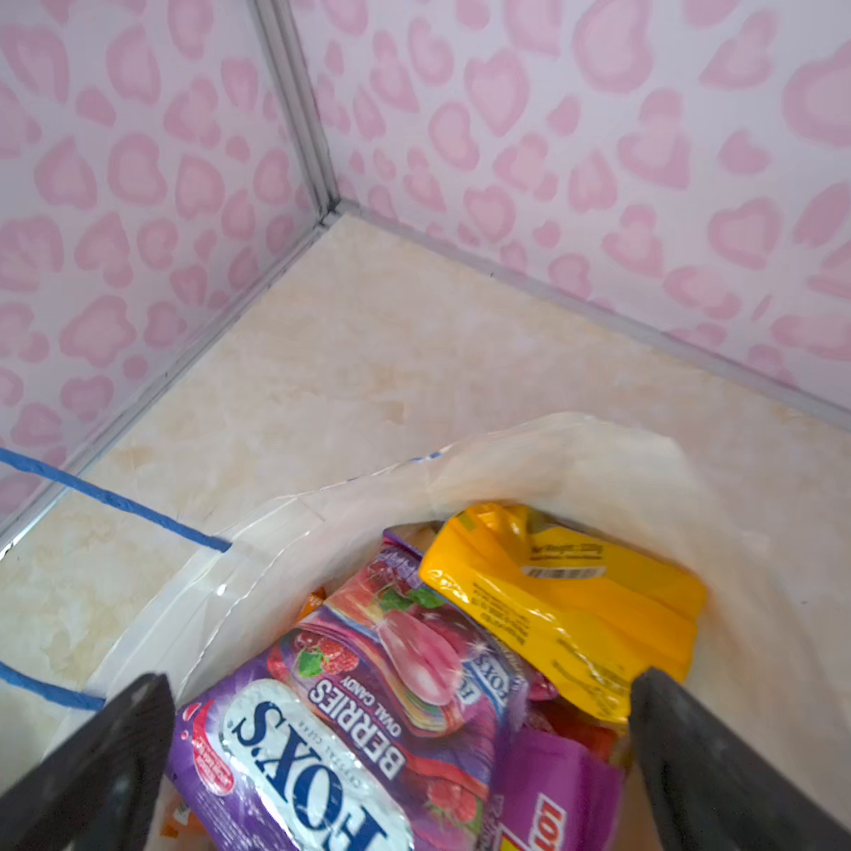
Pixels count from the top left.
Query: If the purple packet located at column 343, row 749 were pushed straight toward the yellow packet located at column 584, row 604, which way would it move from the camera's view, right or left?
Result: Right
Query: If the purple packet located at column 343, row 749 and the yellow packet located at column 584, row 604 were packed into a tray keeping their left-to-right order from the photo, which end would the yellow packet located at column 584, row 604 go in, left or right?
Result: Right
